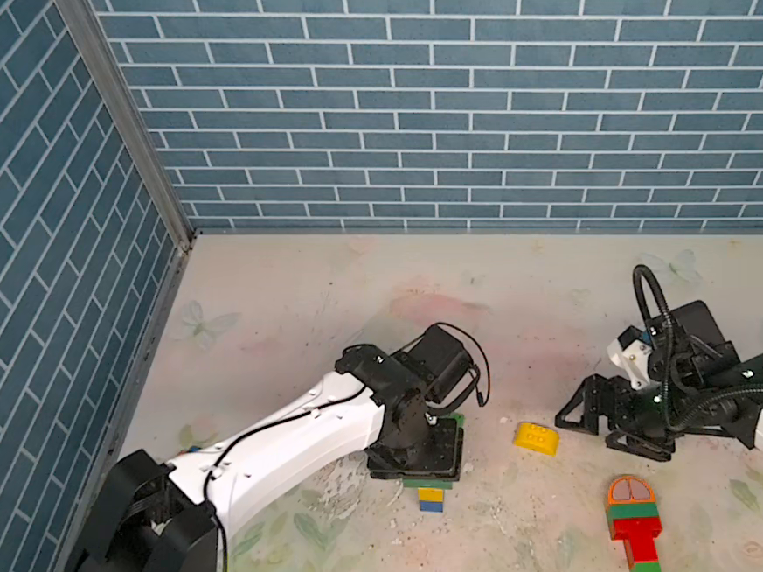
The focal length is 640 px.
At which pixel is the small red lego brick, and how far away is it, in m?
(641, 542), 0.849 m
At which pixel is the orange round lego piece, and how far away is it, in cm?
(624, 489), 88.3 cm
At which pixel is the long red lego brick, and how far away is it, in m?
(625, 527), 0.868 m
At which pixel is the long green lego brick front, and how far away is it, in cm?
(626, 511), 87.7 cm
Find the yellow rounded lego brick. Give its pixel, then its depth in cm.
(540, 439), 94.6 cm
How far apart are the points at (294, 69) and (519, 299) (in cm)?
52.9
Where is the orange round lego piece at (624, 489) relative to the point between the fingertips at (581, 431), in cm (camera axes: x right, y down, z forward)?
7.2, 9.6, 7.4
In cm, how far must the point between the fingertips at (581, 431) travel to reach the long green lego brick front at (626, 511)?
15.8
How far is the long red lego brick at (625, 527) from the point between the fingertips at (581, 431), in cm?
16.9
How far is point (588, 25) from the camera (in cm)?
95.1
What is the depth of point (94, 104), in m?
1.002
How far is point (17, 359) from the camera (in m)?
0.805
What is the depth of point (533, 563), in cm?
85.2
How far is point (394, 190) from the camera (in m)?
1.197
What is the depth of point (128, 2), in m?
0.924
